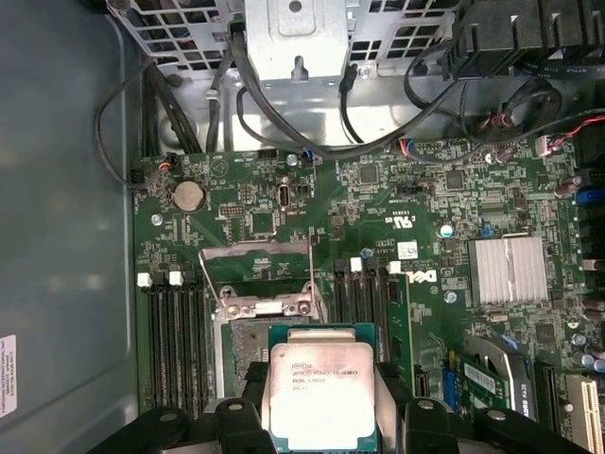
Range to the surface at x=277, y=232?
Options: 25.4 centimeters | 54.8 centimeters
25.4 centimeters
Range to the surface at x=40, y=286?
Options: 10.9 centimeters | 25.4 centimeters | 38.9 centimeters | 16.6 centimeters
16.6 centimeters
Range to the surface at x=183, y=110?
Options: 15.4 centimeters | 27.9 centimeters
27.9 centimeters
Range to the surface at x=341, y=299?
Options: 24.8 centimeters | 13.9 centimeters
24.8 centimeters
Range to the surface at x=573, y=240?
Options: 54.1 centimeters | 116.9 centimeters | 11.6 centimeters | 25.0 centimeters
25.0 centimeters
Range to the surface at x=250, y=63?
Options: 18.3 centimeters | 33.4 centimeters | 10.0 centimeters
18.3 centimeters
